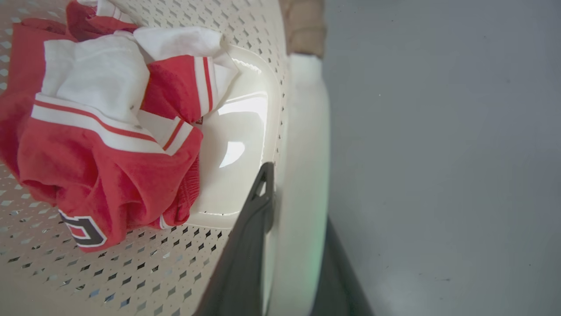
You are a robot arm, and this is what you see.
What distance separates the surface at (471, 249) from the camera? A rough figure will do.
Somewhere near 232 millimetres.
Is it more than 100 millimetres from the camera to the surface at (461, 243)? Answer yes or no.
Yes
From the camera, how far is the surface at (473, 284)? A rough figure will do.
230 millimetres.
